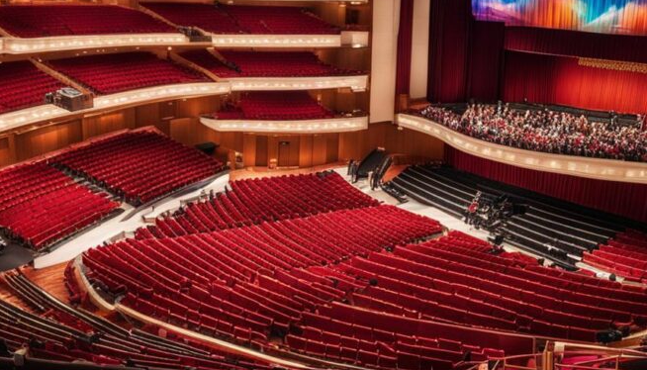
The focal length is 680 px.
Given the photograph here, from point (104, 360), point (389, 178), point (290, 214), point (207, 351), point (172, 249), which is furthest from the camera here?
point (389, 178)

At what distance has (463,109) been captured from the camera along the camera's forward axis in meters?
18.2

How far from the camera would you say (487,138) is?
49.3 ft

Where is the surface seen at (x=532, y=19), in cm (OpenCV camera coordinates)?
(482, -382, 1628)

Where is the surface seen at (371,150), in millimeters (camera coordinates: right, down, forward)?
(1357, -966, 19622)

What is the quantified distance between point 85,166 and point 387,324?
9.48m

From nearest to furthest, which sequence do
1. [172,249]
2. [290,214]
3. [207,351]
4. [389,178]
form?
[207,351] → [172,249] → [290,214] → [389,178]

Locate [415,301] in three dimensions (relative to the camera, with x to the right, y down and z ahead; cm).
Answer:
(118, 150, 877)

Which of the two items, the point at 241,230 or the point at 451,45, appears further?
the point at 451,45

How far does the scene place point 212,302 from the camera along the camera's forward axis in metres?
8.86

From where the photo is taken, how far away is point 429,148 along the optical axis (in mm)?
19408

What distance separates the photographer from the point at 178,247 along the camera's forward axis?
36.3 feet

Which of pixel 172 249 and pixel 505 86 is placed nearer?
pixel 172 249

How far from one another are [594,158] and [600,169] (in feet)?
0.78

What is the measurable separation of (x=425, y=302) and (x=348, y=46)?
1203cm

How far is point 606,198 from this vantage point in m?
14.7

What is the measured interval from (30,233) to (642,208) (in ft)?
38.9

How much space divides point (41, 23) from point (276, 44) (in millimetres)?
6037

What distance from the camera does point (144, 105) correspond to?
18.1 metres

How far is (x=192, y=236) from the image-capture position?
11.7 m

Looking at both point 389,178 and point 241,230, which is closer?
point 241,230

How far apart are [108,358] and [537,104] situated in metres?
14.6

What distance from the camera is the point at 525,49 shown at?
1717 centimetres
